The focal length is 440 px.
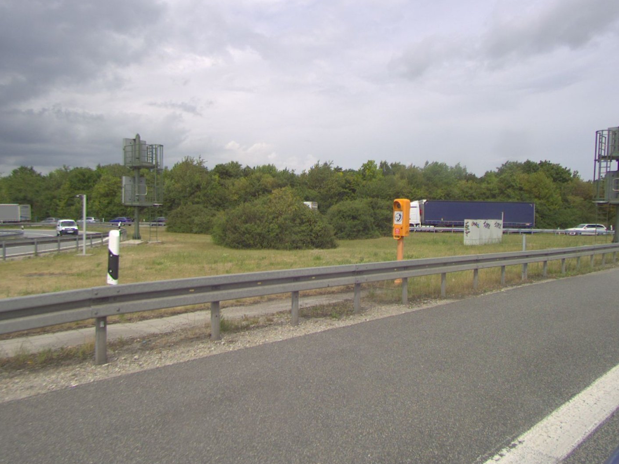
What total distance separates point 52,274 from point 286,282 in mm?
9164

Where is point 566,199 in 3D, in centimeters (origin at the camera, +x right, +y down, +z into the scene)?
(3782, -466, 6618)

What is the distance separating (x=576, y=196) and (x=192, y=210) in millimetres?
54602

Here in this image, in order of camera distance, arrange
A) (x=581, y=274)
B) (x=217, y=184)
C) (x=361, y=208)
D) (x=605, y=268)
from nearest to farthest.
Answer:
(x=581, y=274), (x=605, y=268), (x=361, y=208), (x=217, y=184)

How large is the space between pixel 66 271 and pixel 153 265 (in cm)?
251

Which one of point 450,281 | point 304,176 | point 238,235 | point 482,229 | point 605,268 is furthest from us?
point 304,176

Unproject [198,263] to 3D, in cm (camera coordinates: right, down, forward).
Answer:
(-383, 103, 1487)

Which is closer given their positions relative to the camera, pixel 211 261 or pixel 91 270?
pixel 91 270

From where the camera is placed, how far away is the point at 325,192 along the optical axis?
2576 inches

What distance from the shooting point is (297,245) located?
2473 centimetres

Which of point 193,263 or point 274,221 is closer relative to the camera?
point 193,263

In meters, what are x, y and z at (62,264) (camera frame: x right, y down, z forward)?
(-8.14, 1.04, 14.06)

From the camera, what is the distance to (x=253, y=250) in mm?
21107

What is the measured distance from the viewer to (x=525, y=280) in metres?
11.2

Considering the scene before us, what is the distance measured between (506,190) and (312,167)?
94.5ft

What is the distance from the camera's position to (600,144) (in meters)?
22.8

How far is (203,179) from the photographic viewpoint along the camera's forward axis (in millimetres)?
77856

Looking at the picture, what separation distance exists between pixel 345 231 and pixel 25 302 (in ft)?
102

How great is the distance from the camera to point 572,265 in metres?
14.3

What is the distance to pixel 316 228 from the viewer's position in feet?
82.1

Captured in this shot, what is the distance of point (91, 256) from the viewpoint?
17.6 m

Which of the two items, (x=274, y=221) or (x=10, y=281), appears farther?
(x=274, y=221)

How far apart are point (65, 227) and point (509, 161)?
61984mm
